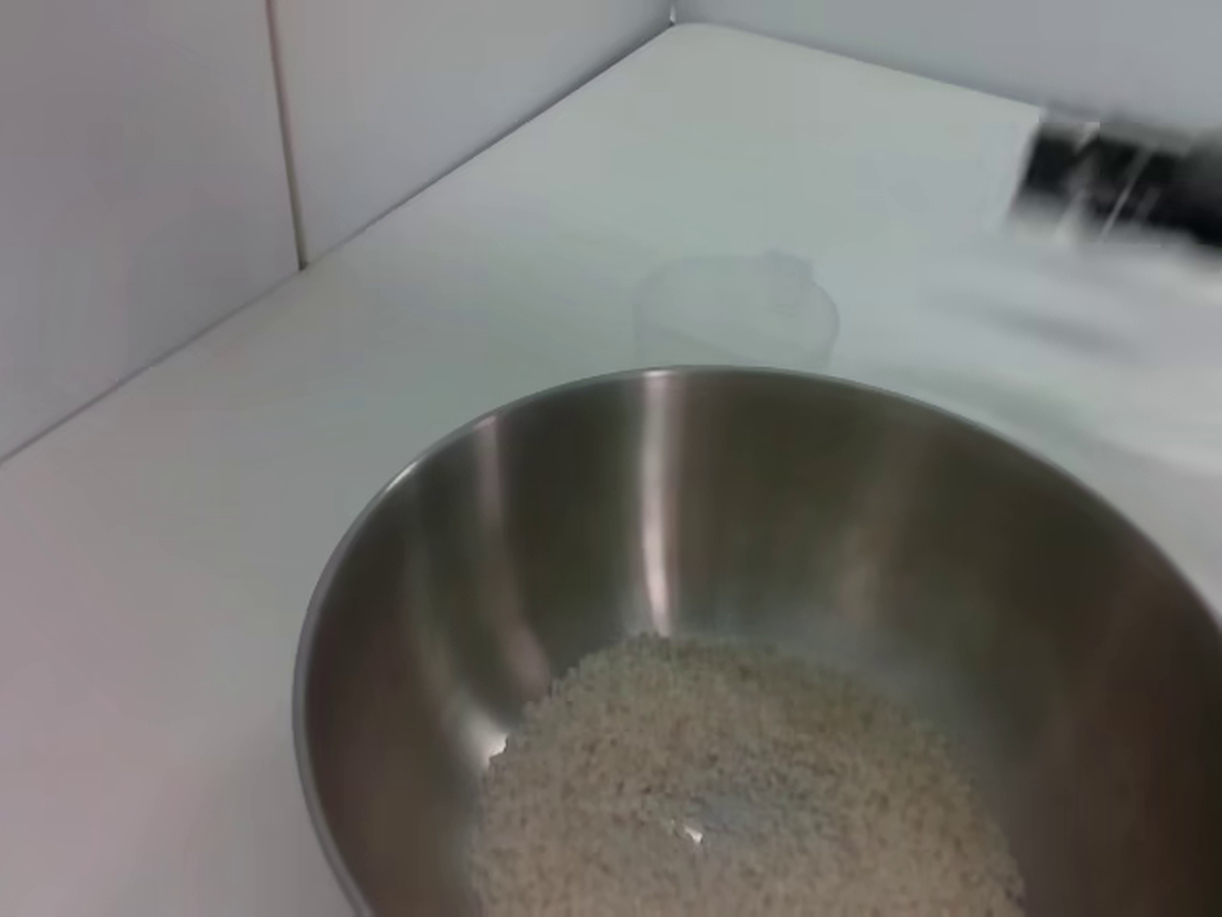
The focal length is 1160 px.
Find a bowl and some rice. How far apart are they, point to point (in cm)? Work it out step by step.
Bowl: at (650, 497), depth ~ 36.8 cm
Rice: at (745, 803), depth ~ 33.4 cm
Difference across the image ~ 9.0 cm
Depth difference = 36.8 - 33.4 = 3.4 cm
Total distance = sqrt(difference across the image**2 + depth difference**2) = sqrt(9.0**2 + 3.4**2) = 9.6 cm
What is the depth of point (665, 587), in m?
0.377
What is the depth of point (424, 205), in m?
0.591
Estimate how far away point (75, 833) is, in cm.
32.3
